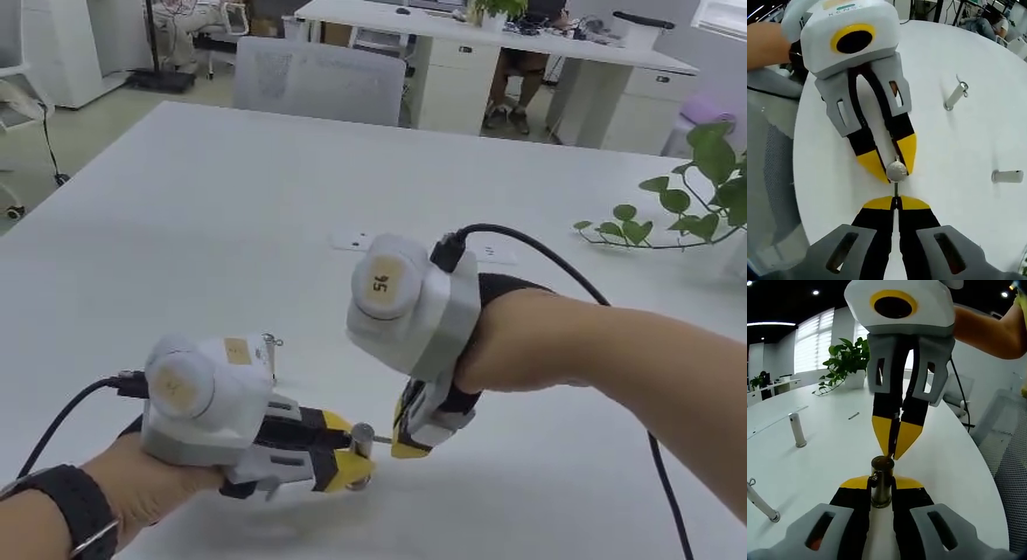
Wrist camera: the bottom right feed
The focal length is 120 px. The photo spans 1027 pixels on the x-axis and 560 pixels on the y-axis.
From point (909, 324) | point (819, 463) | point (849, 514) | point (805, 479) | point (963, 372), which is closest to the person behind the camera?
point (849, 514)

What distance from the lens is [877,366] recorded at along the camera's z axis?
110 millimetres

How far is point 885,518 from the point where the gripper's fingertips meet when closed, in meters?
0.05

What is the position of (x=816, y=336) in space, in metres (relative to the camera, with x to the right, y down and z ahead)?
(-1.867, -2.292, 2.379)

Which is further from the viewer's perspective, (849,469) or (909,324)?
(849,469)

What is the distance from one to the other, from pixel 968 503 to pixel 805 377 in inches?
154.64

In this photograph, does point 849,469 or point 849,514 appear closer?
point 849,514

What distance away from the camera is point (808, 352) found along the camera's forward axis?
2612 millimetres

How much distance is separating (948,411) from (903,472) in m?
0.39

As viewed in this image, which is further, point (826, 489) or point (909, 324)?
point (826, 489)

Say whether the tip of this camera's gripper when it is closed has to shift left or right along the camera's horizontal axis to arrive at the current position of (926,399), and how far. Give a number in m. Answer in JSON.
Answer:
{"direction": "right", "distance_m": 0.037}

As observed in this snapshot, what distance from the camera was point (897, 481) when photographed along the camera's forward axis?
91 mm

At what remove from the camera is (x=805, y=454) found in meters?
0.18

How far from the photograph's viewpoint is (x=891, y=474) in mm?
98

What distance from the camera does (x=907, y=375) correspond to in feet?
7.14

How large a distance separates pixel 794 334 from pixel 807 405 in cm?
440.4

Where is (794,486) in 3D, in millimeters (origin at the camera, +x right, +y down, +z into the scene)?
(-125, 91, 114)

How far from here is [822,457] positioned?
18.1 cm

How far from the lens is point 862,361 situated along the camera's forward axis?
667mm

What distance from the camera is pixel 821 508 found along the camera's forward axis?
0.168ft

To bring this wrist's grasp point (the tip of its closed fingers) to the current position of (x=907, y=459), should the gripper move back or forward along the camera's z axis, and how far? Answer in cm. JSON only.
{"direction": "forward", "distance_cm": 8.2}

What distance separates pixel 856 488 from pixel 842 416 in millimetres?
294

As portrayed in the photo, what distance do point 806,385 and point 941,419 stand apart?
374.2cm

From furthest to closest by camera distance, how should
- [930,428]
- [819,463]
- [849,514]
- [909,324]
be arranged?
[930,428]
[819,463]
[909,324]
[849,514]

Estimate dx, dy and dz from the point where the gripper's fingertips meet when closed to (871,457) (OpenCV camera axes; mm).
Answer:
(-22, 1, 82)

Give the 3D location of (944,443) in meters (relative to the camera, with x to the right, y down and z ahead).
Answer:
(0.125, 0.050, 0.242)

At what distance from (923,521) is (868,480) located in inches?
2.26
